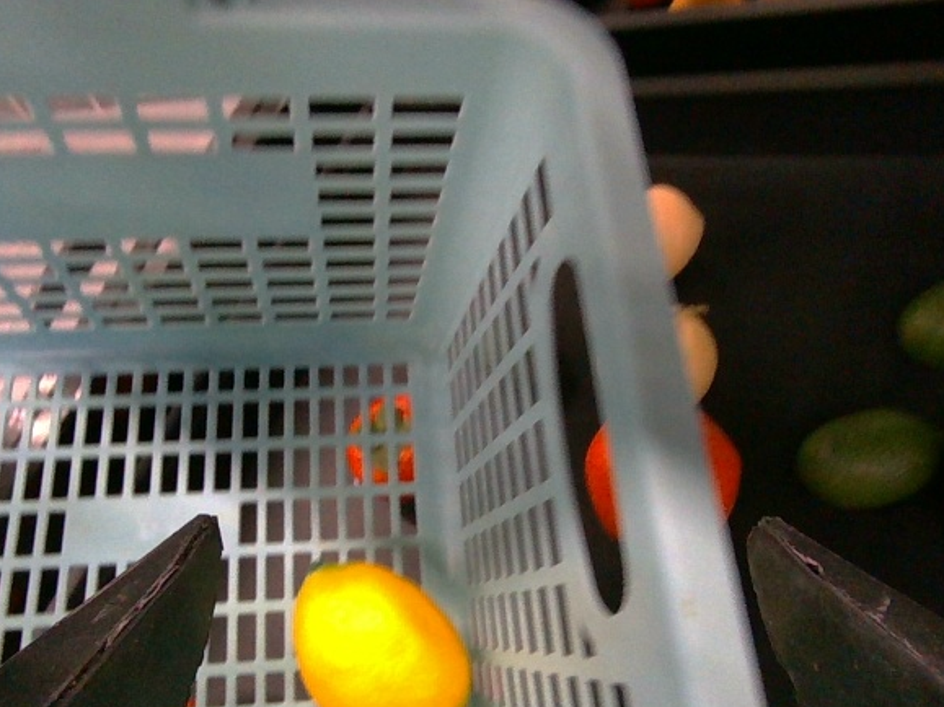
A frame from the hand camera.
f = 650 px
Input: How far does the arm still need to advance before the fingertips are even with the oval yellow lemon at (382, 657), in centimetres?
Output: ~10.0cm
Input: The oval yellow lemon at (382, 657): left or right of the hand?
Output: left
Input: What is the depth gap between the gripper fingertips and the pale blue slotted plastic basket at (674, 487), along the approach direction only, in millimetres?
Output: ~46mm
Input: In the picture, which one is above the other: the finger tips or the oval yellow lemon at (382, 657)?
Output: the finger tips
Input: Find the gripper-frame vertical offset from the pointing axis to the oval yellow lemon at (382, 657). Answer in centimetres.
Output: down: 15.5cm
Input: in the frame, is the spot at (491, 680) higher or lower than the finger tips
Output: lower
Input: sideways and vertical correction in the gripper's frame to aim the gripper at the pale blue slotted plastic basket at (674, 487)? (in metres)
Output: right: 0.050m, down: 0.025m
